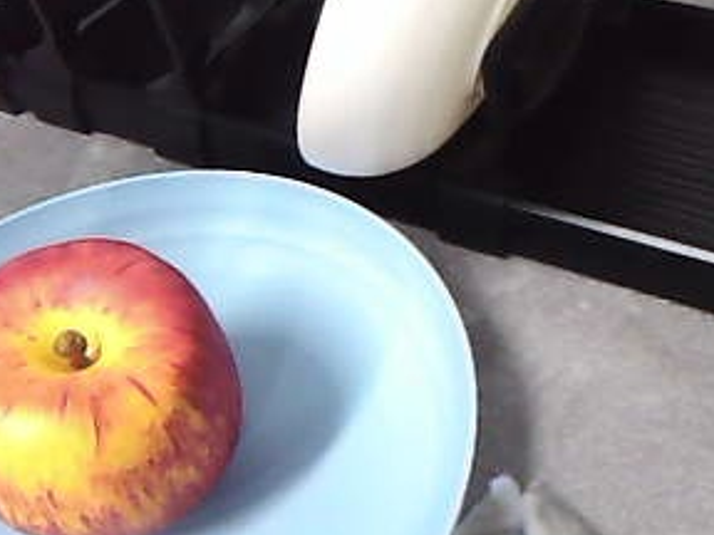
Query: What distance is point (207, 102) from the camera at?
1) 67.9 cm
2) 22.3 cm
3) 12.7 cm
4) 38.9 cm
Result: 4
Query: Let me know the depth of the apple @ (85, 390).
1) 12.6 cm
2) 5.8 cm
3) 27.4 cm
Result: 3
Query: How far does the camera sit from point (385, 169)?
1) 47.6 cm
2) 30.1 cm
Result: 2
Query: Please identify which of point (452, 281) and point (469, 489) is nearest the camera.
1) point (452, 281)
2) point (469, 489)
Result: 2
